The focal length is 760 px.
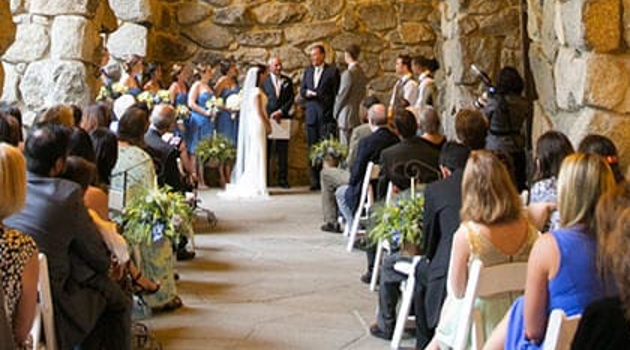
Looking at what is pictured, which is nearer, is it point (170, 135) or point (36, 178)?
point (36, 178)

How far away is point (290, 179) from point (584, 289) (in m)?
8.61

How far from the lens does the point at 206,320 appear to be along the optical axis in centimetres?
424

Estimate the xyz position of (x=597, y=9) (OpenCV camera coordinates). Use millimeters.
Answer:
(1530, -893, 4166)

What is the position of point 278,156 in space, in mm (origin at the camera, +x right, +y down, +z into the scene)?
(-509, -247, 10479)

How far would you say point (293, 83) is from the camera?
418 inches

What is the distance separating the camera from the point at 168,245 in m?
4.35

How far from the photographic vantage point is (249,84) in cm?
936

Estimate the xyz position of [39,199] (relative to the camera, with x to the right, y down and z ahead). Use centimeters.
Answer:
(-103, 9, 282)

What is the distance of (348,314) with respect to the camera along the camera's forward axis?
14.3 feet

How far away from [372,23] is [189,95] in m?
2.83

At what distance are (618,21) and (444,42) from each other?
15.4ft

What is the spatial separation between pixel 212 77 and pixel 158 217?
253 inches

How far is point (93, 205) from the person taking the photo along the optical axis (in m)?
3.49

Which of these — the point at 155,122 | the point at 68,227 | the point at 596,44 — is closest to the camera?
the point at 68,227

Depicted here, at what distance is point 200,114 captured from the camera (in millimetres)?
9838

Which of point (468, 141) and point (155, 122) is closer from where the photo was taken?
point (468, 141)

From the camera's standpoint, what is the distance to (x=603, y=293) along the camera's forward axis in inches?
86.7

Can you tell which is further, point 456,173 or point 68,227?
point 456,173

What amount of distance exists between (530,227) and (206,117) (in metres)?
7.35

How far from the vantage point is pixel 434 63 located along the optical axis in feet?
32.4

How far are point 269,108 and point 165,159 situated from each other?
4.40 metres

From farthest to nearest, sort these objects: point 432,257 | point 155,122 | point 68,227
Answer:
1. point 155,122
2. point 432,257
3. point 68,227
